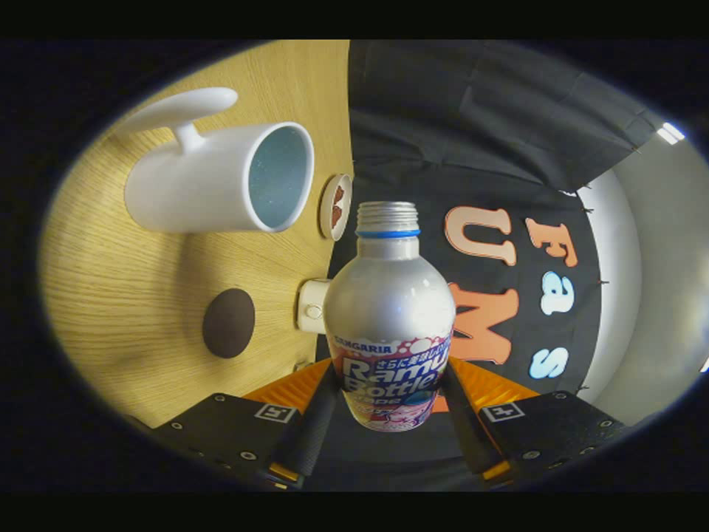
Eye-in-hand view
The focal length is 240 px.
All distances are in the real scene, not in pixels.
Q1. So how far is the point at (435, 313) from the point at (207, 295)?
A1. 18.4 cm

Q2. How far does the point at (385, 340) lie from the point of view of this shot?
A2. 9.3 cm

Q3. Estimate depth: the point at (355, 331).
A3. 9.7 cm

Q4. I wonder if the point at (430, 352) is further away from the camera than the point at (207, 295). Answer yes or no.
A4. no

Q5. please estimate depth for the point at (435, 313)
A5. 9.5 cm

